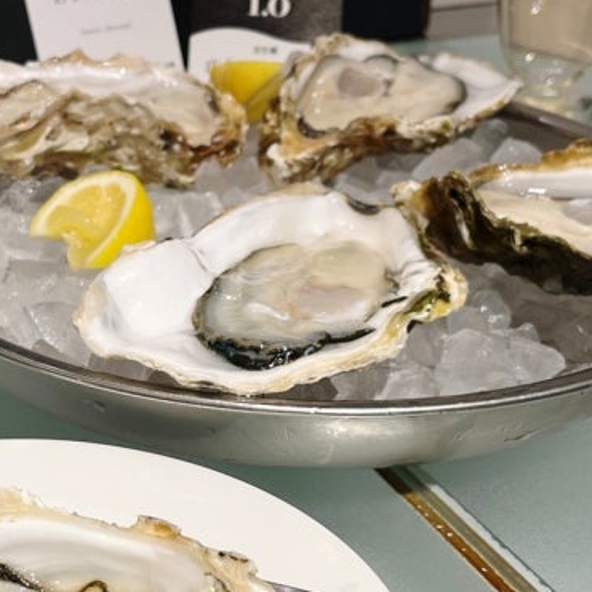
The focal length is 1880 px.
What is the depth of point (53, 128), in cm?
70.7
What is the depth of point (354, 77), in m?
0.770
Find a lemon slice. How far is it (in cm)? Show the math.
Position in the image: (96, 218)
Endpoints: (31, 234), (152, 204)
Size in pixels = sqrt((152 - 31)^2 + (234 - 204)^2) = 125 px
Physical size: about 4.5 cm
Depth = focal length * physical size / size in pixels = 1880 * 4.5 / 125 = 67.7 cm
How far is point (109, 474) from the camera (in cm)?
53.7
